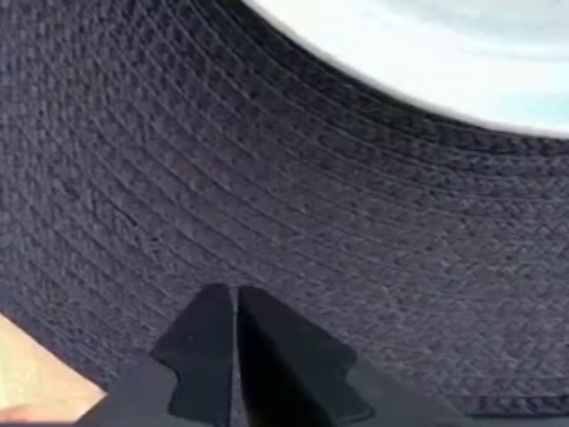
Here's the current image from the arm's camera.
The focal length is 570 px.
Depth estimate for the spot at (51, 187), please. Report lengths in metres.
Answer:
0.136
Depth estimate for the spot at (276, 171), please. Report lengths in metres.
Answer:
0.144
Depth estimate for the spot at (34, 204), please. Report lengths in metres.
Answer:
0.136
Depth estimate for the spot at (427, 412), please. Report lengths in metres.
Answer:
0.065
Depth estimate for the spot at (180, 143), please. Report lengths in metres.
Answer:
0.139
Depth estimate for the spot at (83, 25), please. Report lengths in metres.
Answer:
0.133
